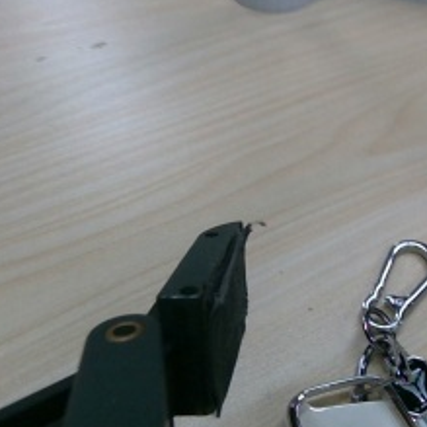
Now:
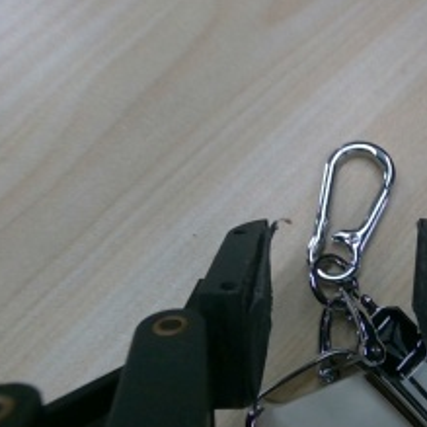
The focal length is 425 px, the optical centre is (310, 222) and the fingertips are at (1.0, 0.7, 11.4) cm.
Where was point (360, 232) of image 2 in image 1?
[405, 301]
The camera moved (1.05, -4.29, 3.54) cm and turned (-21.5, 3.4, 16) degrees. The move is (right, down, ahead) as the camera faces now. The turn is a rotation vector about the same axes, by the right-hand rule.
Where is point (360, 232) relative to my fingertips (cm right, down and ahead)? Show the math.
In image 1: (405, 301)
Lens distortion: small
Corrected for the turn = (405, 301) rotated by (21.5, -3.4, -16) degrees = (375, 116)
Parallax in y = 116 - 232 = -116 px
Pixels from centre = 116 - 222 = -106 px
Depth = (focal length × move down - pixels from centre × move ahead) / parallax = (425 × (-4.29) - (-106) × 3.54) / (-116) = (-1823.25 - (-375.24)) / (-116) = -1448.01 / (-116) = 12.5 cm
Right of the camera = (x - centre x) × depth / focal length = (360 - 310) × 12.5 / 425 = 1.5 cm
Down from the camera = (y - centre y) × depth / focal length = (232 - 222) × 12.5 / 425 = 0.3 cm
Offset = (right, down, depth) - fingertips = (1.5, 0.3, 12.5) - (1.0, 0.7, 11.4) = (0.5, -0.4, 1.1) cm
Is that point where the fingertips would close? maybe
